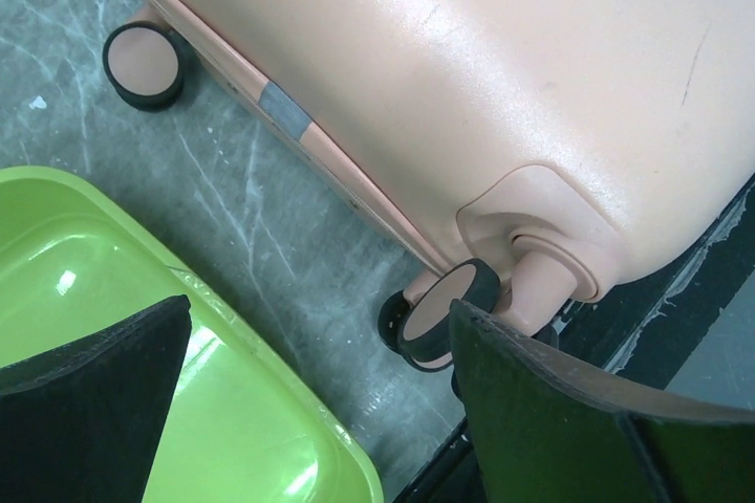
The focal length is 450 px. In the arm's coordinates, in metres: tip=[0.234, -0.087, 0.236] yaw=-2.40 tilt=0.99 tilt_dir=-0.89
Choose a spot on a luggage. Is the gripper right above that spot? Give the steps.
Luggage: pixel (541, 133)
Going straight down, the gripper lands at: (300, 303)
Gap right in the picture ≈ 0.084 m
Gap up in the picture ≈ 0.065 m
Picture right, in the arm's axes = (cos(yaw), sin(yaw)) = (cos(-2.40), sin(-2.40)) = (-0.737, -0.675)
Picture up, in the arm's axes = (-sin(yaw), cos(yaw)) = (0.675, -0.737)
Move = gap right × picture right + gap up × picture up = 0.084 × (-0.737, -0.675) + 0.065 × (0.675, -0.737) = (-0.018, -0.105) m
New position = tip + move = (0.234, -0.087) + (-0.018, -0.105) = (0.216, -0.192) m
Distance to move = √((-0.018)² + (-0.105)²) = 0.107 m
Lined up (within 0.02 m)? 0.107 ≥ 0.02, so no
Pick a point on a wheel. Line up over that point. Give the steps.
Wheel: pixel (143, 65)
Going straight down, the gripper lands at: (300, 303)
Gap right in the picture ≈ -0.116 m
Gap up in the picture ≈ 0.168 m
Picture right, in the arm's axes = (cos(yaw), sin(yaw)) = (cos(-2.40), sin(-2.40)) = (-0.737, -0.675)
Picture up, in the arm's axes = (-sin(yaw), cos(yaw)) = (0.675, -0.737)
Move = gap right × picture right + gap up × picture up = -0.116 × (-0.737, -0.675) + 0.168 × (0.675, -0.737) = (0.199, -0.046) m
New position = tip + move = (0.234, -0.087) + (0.199, -0.046) = (0.433, -0.133) m
Distance to move = √(0.199² + (-0.046)²) = 0.204 m
Lined up to begin with (within 0.02 m)? 0.204 ≥ 0.02, so no
